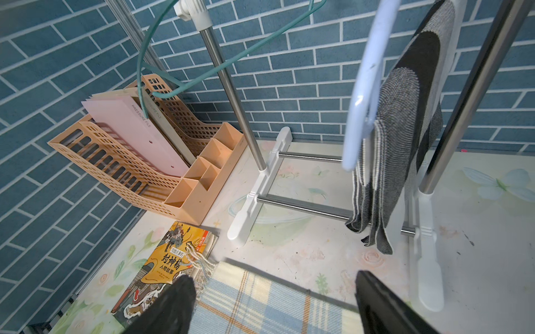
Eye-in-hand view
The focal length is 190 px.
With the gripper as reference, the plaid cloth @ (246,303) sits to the left.
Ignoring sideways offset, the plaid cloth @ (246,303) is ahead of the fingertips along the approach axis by 6.2 in.
